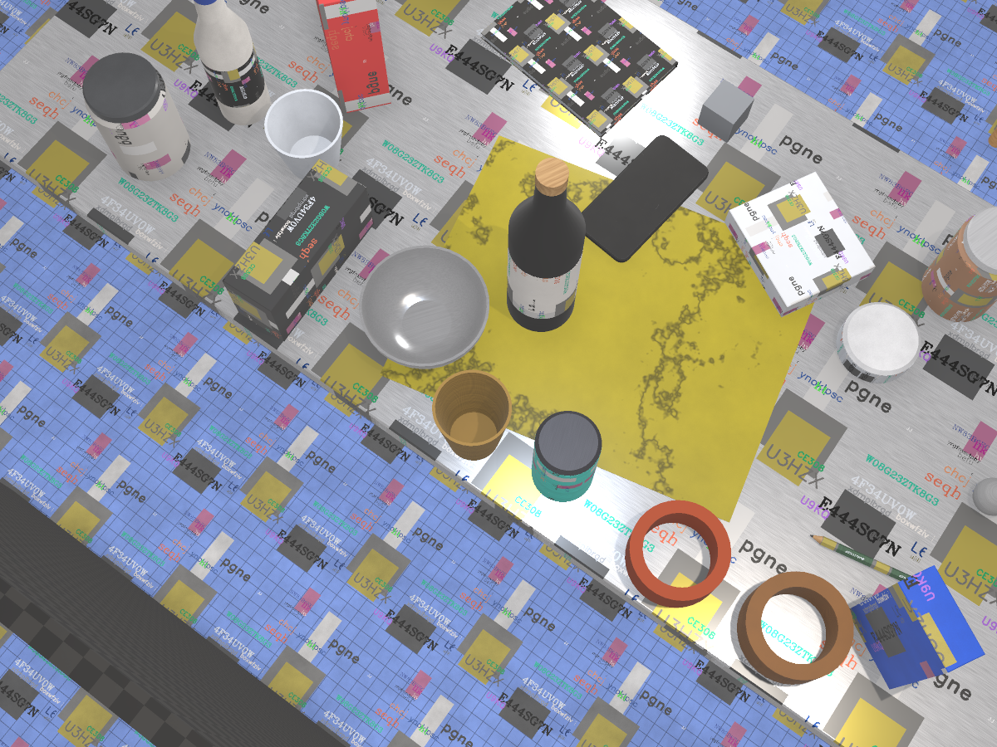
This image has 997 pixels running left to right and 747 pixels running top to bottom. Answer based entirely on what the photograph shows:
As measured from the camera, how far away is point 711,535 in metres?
1.279

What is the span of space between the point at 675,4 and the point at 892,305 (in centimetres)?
130.7

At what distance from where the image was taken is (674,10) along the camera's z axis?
98.03 inches

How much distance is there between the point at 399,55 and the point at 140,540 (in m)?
1.046

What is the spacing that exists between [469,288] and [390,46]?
0.344 meters

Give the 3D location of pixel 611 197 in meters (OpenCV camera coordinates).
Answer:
(0.129, -0.202, 1.436)

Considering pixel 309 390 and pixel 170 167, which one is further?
pixel 309 390

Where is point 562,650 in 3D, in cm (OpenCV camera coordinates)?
(10.6, 46.1, 208.4)

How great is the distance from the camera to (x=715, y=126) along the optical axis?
4.779ft

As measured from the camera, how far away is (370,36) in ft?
4.426

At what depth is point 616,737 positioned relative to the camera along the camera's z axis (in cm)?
203.9

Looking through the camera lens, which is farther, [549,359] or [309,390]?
[309,390]

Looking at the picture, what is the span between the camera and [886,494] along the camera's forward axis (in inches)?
52.47

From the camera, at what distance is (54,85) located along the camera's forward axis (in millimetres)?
1492

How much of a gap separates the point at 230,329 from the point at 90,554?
0.503 metres

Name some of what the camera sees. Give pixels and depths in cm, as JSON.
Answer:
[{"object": "pencil", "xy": [861, 558], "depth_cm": 130.1}, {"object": "box", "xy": [300, 250], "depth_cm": 132.3}]

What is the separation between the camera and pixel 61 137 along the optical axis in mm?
1469
